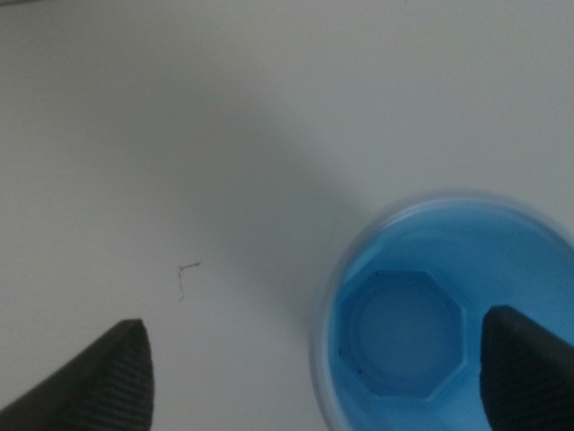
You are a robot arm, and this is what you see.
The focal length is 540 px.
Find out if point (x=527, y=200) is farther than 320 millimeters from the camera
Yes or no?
No
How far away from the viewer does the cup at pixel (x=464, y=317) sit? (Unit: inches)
About 8 inches
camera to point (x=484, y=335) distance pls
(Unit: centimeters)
About 12 centimeters
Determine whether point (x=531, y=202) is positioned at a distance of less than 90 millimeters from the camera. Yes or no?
No
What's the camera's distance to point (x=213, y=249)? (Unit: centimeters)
About 20 centimeters
